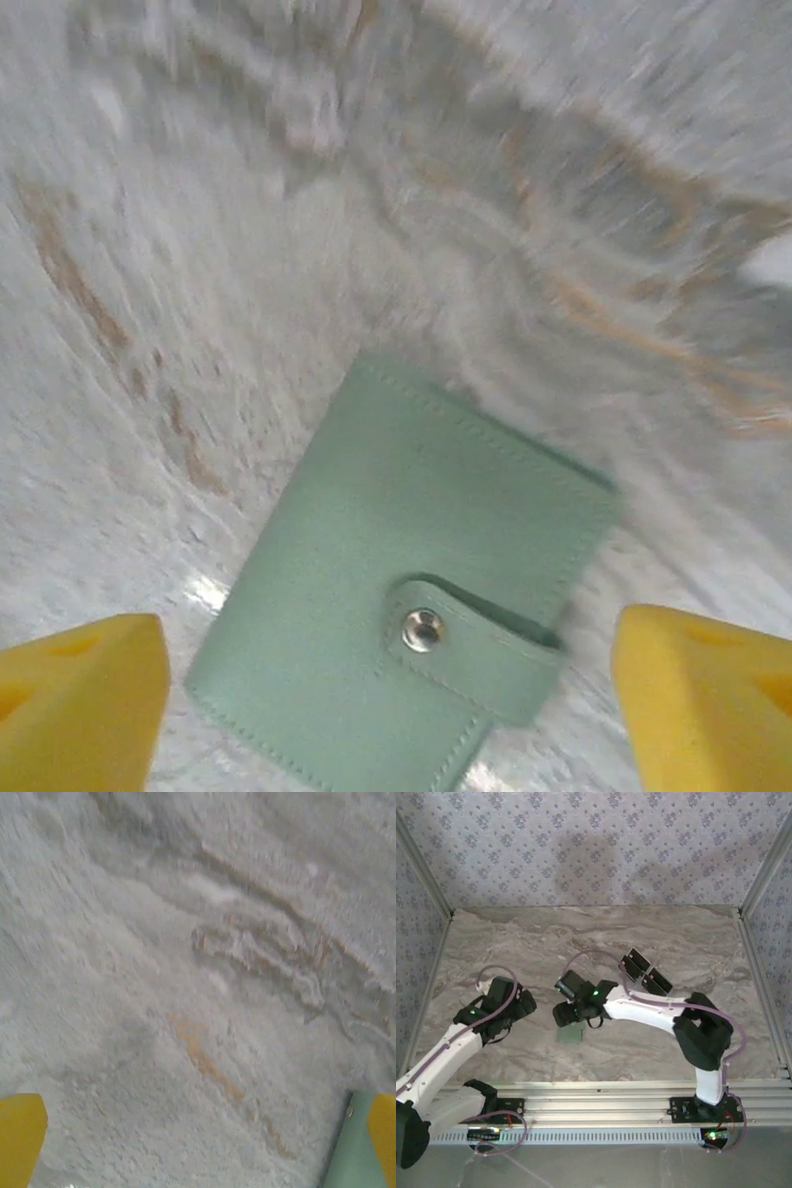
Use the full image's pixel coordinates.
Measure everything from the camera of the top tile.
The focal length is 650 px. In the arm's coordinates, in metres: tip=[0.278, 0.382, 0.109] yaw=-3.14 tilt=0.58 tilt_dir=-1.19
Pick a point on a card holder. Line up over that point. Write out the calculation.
Card holder: pixel (378, 581)
Going straight down, the gripper lands at: (451, 568)
Offset right in the picture ≈ -0.018 m
Offset up in the picture ≈ -0.004 m
Picture right, in the arm's axes = (cos(yaw), sin(yaw)) = (cos(-3.14), sin(-3.14)) = (-1.000, -0.002)
Picture up, in the arm's axes = (-sin(yaw), cos(yaw)) = (0.002, -1.000)
Move = offset right × picture right + offset up × picture up = -0.018 × (-1.000, -0.002) + (-0.004) × (0.002, -1.000) = (0.018, 0.004) m
New position = tip + move = (0.278, 0.382) + (0.018, 0.004) = (0.296, 0.386) m
Distance to move = √(0.018² + 0.004²) = 0.018 m
Lined up before the move (within 0.02 m)? 0.018 < 0.02, so yes
